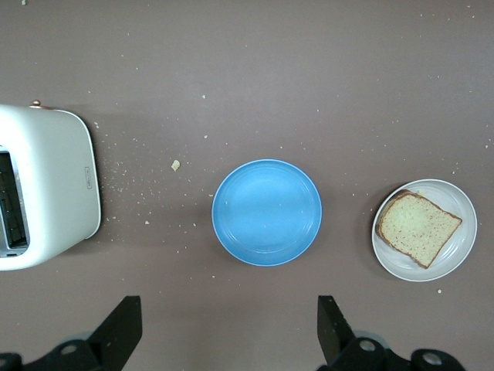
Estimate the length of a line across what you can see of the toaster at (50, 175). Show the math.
Physical size ≈ 21.9 cm
Edge pixels: (50, 109), (50, 257)
Apparent size = 257 − 109 = 148 px
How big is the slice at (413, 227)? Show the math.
Physical size ≈ 10.8 cm
Edge pixels: (399, 250), (431, 201)
Apparent size = √((431 − 399)² + (250 − 201)²) = 59 px
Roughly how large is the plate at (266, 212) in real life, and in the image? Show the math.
Physical size ≈ 19.9 cm
Edge pixels: (211, 212), (321, 212)
Apparent size = 321 − 211 = 110 px
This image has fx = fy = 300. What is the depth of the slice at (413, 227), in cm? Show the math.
Depth = focal length × physical size / apparent size = 300 × 10.8 / 59 = 54.9 cm
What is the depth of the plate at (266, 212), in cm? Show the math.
Depth = focal length × physical size / apparent size = 300 × 19.9 / 110 = 54.3 cm
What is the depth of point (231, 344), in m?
0.606
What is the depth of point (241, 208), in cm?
55.3
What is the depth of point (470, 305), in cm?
60.3
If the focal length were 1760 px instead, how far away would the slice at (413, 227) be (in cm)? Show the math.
Depth = focal length × physical size / apparent size = 1760 × 10.8 / 59 = 322.2 cm
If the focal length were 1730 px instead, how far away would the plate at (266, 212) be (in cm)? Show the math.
Depth = focal length × physical size / apparent size = 1730 × 19.9 / 110 = 313.0 cm
